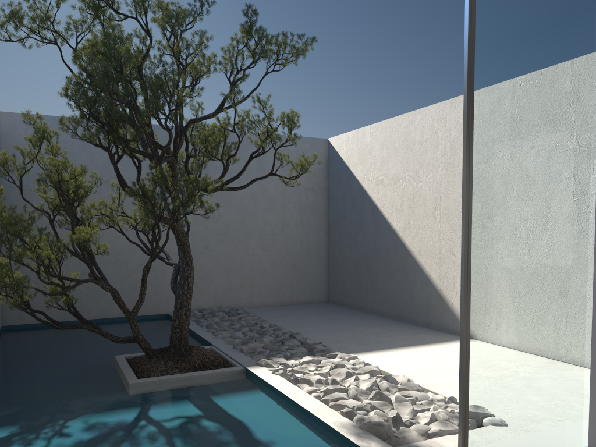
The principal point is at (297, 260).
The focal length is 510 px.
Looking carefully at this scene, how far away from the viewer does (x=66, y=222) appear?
4751 millimetres

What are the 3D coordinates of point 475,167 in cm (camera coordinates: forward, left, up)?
(235, -81, 42)

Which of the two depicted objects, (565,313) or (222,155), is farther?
(222,155)

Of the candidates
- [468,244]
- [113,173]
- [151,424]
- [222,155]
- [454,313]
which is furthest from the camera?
[113,173]

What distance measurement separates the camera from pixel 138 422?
3.46 meters

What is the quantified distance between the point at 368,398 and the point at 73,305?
2689mm

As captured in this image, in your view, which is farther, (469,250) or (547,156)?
(547,156)

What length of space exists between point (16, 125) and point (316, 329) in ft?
15.3

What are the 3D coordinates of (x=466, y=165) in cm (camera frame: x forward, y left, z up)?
(231, -76, 43)

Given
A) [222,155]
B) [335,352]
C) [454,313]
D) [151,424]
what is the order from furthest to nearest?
[454,313] → [335,352] → [222,155] → [151,424]

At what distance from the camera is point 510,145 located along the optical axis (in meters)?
2.44

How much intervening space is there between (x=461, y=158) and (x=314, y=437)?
12.9 feet

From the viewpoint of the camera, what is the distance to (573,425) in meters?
2.75

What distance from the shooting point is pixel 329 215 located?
28.4 ft

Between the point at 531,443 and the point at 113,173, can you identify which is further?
the point at 113,173

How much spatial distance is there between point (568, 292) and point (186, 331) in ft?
10.5

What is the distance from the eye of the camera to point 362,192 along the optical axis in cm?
774

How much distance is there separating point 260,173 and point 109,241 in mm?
2513

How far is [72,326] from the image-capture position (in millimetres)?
4474

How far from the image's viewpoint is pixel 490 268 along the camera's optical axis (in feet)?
7.96

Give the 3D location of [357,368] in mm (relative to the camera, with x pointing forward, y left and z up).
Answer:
(4601, -533, -959)

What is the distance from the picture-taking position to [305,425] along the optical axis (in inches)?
134

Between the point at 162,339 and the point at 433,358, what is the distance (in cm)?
311
